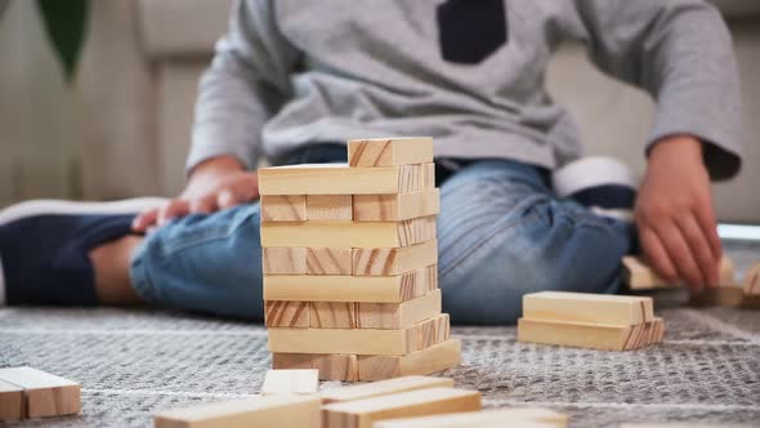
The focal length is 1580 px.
distance camera to the surface at 468,313 (mm): 1078
viewer distance to the wooden block tower at 354,264 (mm): 882
range to the single wooden block at 358,339 (mm): 890
the surface at 642,32 observed depth (mm): 1216
